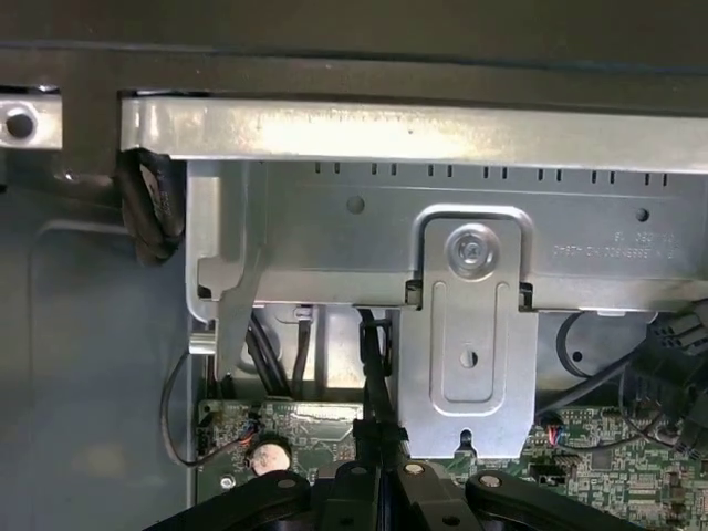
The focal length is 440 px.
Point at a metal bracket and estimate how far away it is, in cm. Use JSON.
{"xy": [468, 343], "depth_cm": 15.2}
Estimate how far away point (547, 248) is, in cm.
15.2
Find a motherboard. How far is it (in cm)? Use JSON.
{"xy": [639, 481], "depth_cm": 24.3}
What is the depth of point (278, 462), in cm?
23.1
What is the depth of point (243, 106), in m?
0.080
